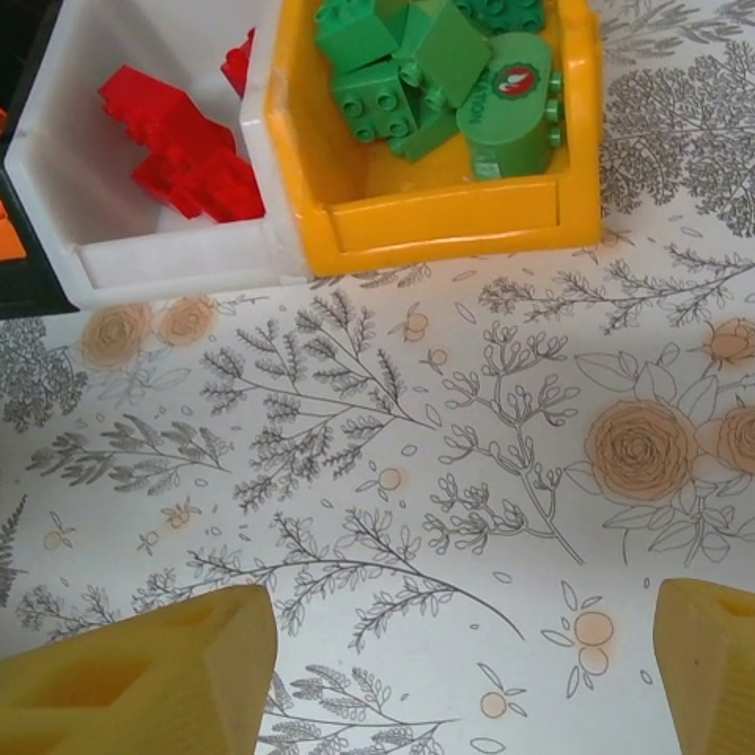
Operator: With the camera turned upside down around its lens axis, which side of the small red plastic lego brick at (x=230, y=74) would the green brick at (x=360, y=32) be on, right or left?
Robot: left
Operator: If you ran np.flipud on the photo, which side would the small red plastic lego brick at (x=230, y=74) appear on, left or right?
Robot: left
